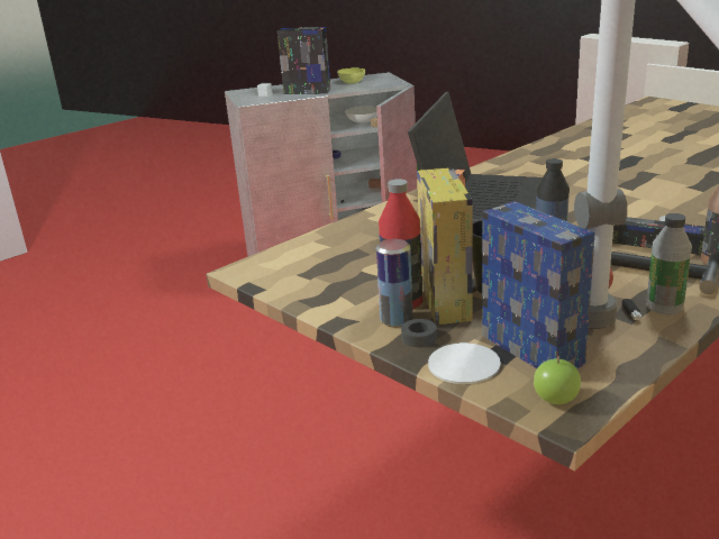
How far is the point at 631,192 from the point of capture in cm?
170.9

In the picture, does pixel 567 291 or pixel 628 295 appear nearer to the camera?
pixel 567 291

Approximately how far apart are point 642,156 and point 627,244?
56.8cm

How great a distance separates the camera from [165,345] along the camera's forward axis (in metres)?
2.638

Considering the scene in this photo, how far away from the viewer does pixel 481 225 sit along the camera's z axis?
1327 mm

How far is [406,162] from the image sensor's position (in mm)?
2782

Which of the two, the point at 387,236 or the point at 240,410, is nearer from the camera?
the point at 387,236

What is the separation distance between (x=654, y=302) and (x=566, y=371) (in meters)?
0.311

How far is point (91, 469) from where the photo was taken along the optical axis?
2077 mm

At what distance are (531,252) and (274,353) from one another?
1616 millimetres

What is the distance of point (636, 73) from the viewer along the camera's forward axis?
2.502m

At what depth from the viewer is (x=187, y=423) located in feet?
7.314

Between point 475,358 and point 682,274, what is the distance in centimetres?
35.9

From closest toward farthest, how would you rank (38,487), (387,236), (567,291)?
(567,291) < (387,236) < (38,487)

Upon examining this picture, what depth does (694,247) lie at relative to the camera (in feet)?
4.590

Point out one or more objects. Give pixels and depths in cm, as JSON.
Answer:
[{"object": "coaster", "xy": [464, 363], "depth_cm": 112.1}, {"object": "box", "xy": [536, 284], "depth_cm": 104.9}, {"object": "bottle", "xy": [670, 267], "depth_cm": 118.0}]

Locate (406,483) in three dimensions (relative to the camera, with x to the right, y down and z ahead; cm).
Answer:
(11.7, 53.4, 193.5)

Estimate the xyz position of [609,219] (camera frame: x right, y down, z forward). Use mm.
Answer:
(365, -73, 1118)
